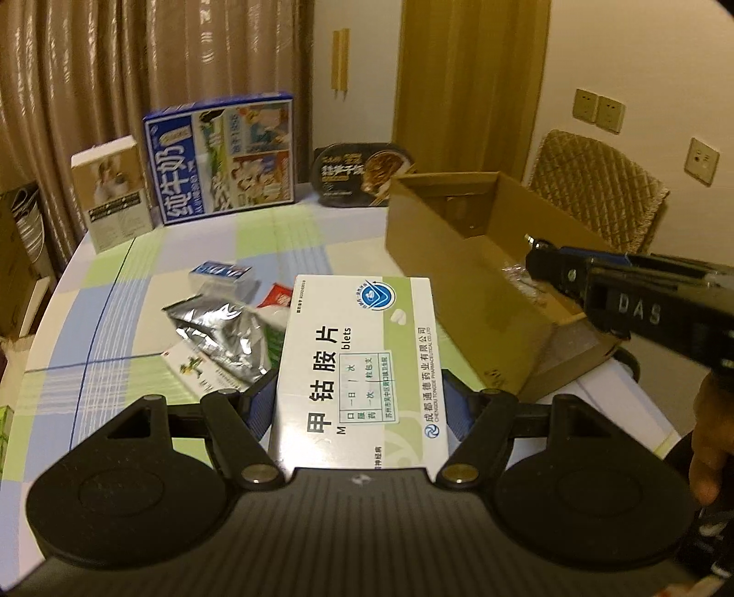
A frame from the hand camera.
### Is the spot at (448,64) nearer the camera than the spot at (218,66), or is it the reverse?
The spot at (448,64).

### How far does the spot at (198,260) lie from the point of view of this shot? No need to be exact.
Around 51 cm.

### Is the spot at (335,193) out past 30 cm from the camera? (yes/no)
Yes.

### Under 23 cm from the camera, the spot at (116,151)? (yes/no)
No.

### Any idea how far the spot at (218,66) is from the spot at (116,151)? No need to be exact.
Around 94 cm.

